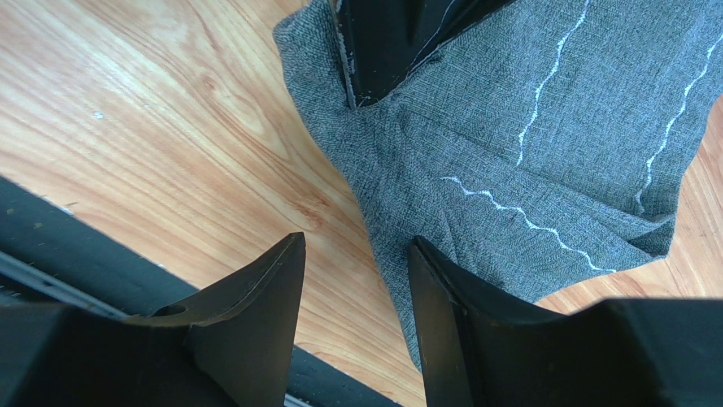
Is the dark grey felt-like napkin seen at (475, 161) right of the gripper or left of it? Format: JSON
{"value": "right"}
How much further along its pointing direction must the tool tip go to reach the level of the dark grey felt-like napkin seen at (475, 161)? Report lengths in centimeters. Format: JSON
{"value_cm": 4.6}
